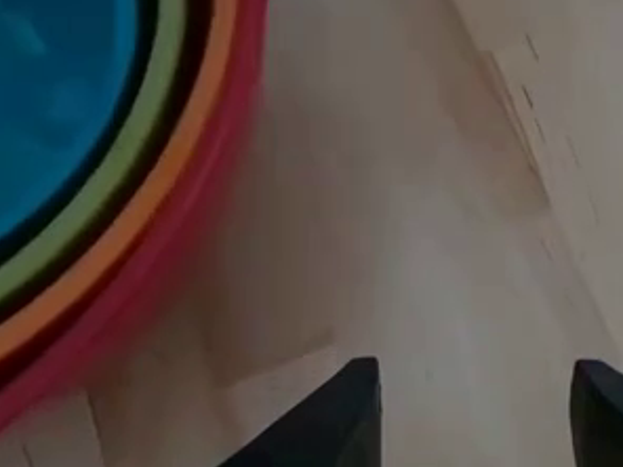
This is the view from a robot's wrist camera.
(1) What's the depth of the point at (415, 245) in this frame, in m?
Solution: 0.258 m
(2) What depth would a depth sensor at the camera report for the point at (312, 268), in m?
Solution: 0.263 m
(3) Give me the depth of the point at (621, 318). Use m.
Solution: 0.233 m
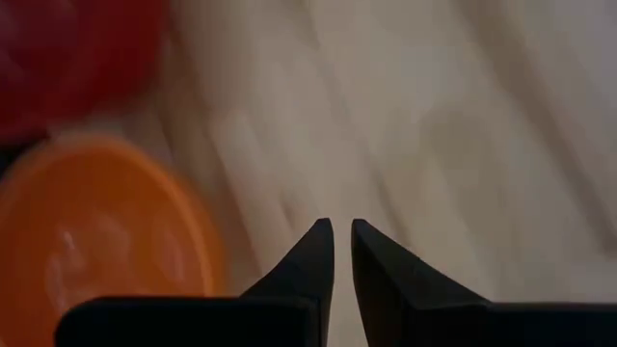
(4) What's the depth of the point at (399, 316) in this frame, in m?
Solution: 0.064 m
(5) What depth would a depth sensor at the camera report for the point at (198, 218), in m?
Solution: 0.232 m
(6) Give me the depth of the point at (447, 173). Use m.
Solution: 0.256 m
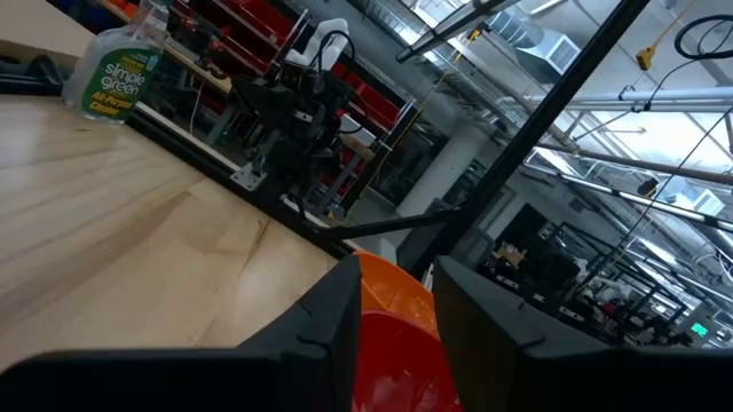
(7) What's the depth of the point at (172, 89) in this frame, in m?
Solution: 3.272 m
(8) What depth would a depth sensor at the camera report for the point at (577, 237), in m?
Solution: 5.033 m
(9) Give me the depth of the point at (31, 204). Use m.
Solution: 0.367 m
